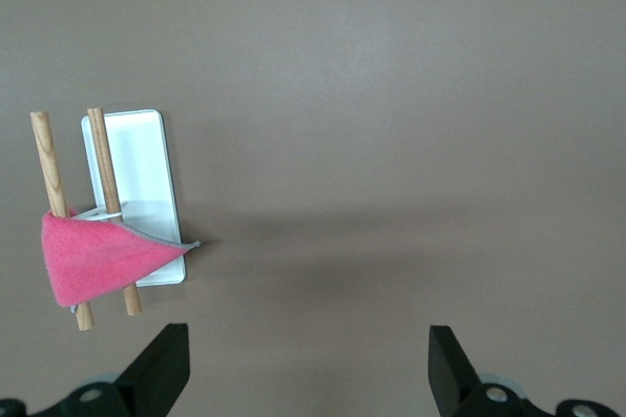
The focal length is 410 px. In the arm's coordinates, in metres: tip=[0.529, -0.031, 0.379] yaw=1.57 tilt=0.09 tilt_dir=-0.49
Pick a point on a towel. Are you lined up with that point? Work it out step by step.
Towel: pixel (95, 258)
Spot straight below the gripper: (341, 178)
Error right in the picture ≈ -0.258 m
Error up in the picture ≈ -0.061 m
Picture right, in the arm's axes = (cos(yaw), sin(yaw)) = (cos(1.57), sin(1.57)) = (0.001, 1.000)
Picture up, in the arm's axes = (-sin(yaw), cos(yaw)) = (-1.000, 0.001)
Move = error right · picture right + error up · picture up = -0.258 · (0.001, 1.000) + (-0.061) · (-1.000, 0.001) = (0.061, -0.258) m
Goal = tip + move = (0.529, -0.031) + (0.061, -0.258) = (0.590, -0.289) m
Distance to move = √(0.061² + (-0.258)²) = 0.265 m
Lined up (within 0.02 m)? 0.265 ≥ 0.02, so no
